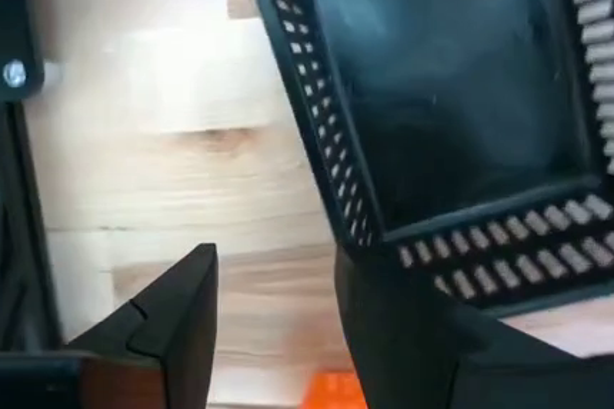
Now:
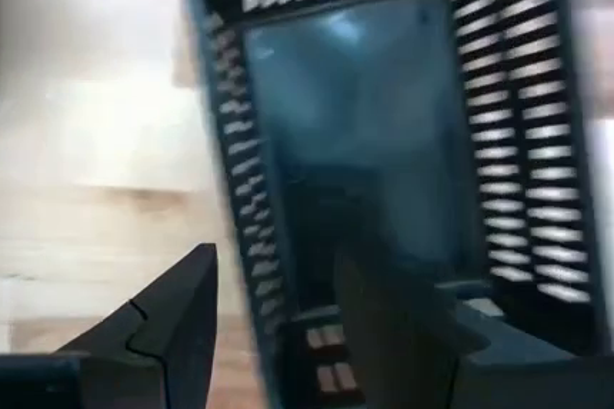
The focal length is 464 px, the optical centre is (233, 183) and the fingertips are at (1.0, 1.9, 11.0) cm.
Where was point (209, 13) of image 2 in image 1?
out of view
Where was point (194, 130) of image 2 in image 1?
[256, 62]
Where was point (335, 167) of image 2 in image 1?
[411, 80]
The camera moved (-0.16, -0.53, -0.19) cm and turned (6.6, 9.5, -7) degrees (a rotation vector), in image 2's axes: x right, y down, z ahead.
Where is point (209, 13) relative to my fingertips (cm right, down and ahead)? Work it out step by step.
Same point in image 1: out of view, so can't triangulate
Depth ≈ 14.8 cm
Right of the camera = (x − centre x) × depth / focal length = (209 − 233) × 14.8 / 464 = -0.8 cm
Down from the camera = (y − centre y) × depth / focal length = (13 − 183) × 14.8 / 464 = -5.4 cm
Offset = (right, down, depth) − fingertips = (-0.8, -5.4, 14.8) − (1.0, 1.9, 11.0) = (-1.8, -7.3, 3.8) cm
Would the fingertips close on that exact spot? no
